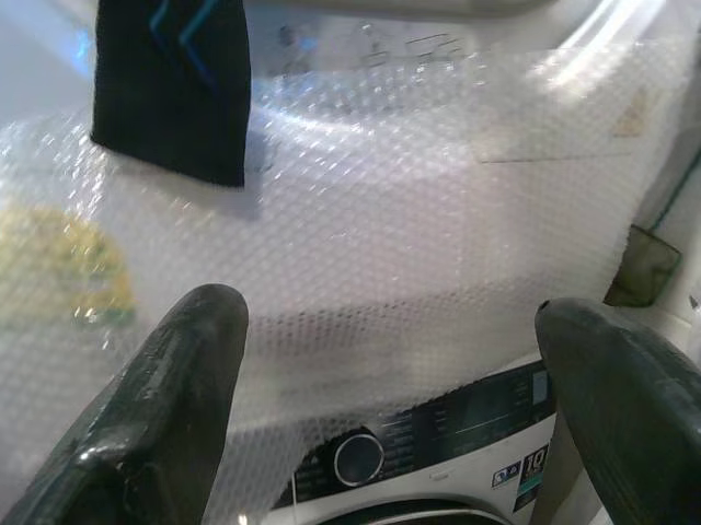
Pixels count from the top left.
**Find the distance between the control knob at (x=357, y=459) and the camera. Measure in millimetres. Digits only.**
426

**Quick check: how far is the spot at pixel (x=25, y=153) from the control knob at (x=357, y=459), in millimetres? Digits only.**
363

**What's the camera depth reading for the spot at pixel (x=344, y=95), in millimetres? Digits only.**
290

**At what distance from the camera does the spot at pixel (x=468, y=166) appear, in millimetres? Digits only.**
311

